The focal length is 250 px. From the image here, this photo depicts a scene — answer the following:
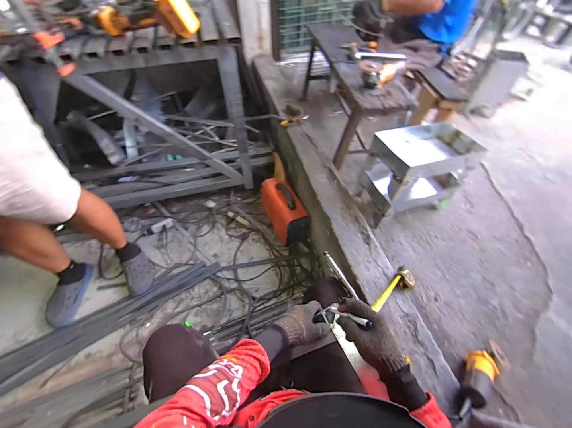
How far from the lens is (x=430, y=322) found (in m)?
0.863

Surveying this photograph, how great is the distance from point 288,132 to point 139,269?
3.235 feet

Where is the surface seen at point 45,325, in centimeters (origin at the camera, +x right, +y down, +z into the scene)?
(-101.1, 47.1, 105.9)

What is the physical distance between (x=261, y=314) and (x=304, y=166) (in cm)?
69.2

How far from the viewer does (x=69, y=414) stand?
901mm

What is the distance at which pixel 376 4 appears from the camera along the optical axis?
116.7cm

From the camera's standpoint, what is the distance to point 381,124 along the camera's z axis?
5.087ft

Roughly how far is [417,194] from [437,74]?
0.690 meters

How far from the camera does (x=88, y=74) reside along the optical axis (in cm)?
83.8

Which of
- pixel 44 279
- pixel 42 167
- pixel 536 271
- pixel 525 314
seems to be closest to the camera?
pixel 42 167

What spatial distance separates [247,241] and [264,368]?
0.915 meters

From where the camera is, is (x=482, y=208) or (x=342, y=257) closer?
(x=342, y=257)

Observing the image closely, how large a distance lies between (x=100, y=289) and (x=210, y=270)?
510 mm

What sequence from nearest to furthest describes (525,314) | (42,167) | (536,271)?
(42,167) → (525,314) → (536,271)

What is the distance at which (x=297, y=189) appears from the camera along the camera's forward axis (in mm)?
1378

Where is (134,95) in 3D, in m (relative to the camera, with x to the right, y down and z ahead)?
(-0.955, -0.749, 1.588)

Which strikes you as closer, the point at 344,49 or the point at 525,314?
the point at 525,314

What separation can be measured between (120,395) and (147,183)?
1017mm

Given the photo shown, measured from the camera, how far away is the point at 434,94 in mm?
1288

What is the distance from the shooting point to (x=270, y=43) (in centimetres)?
183.4

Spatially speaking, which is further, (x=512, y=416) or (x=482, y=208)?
(x=482, y=208)

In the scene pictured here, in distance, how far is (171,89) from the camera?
1.697 metres

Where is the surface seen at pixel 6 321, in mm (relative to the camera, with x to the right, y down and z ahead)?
(-1170, 453, 1055)
